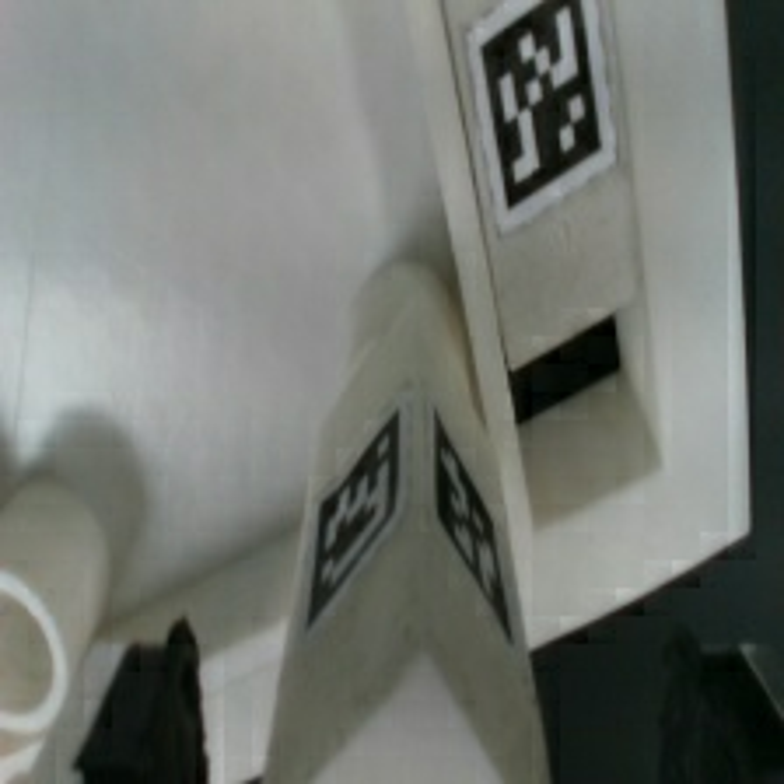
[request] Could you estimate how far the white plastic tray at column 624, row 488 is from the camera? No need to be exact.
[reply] About 5 inches.
